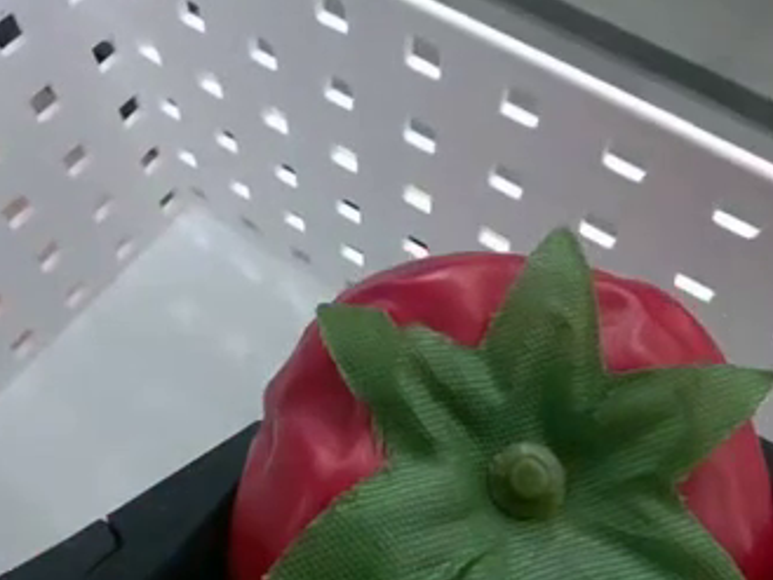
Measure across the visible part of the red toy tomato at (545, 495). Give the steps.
Actual size ≈ 5.3 cm
Edge pixels: (238, 495), (771, 495)
Apparent size = 771 − 238 = 533 px
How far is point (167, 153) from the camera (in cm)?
22.4
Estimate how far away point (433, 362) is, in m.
0.072
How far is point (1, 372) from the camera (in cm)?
21.1
